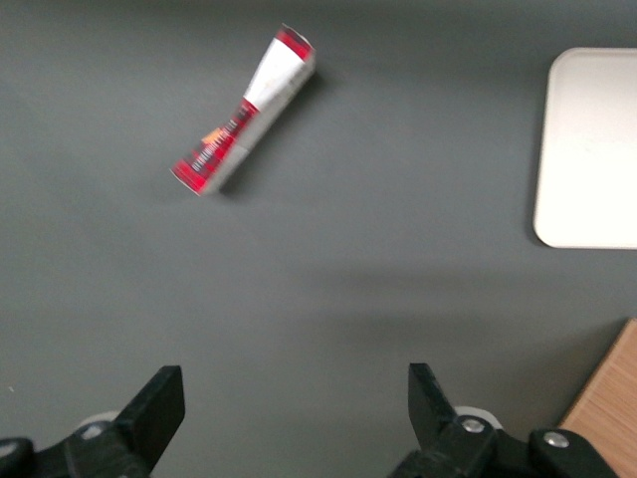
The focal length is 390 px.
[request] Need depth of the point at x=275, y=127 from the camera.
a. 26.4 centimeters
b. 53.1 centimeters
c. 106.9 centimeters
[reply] b
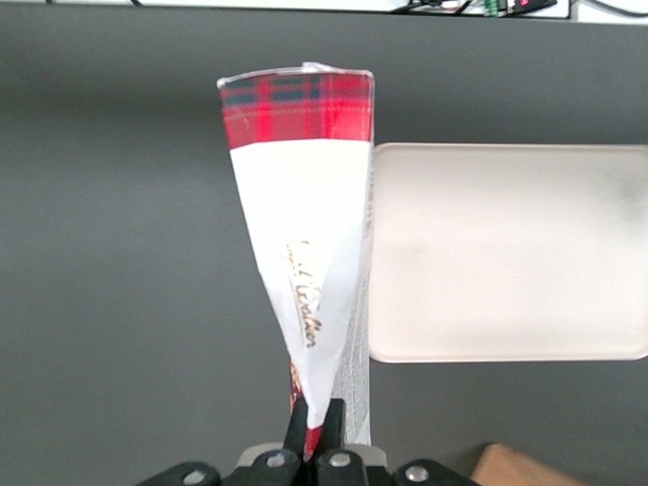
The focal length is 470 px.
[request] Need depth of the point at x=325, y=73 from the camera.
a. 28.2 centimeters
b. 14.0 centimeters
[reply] b
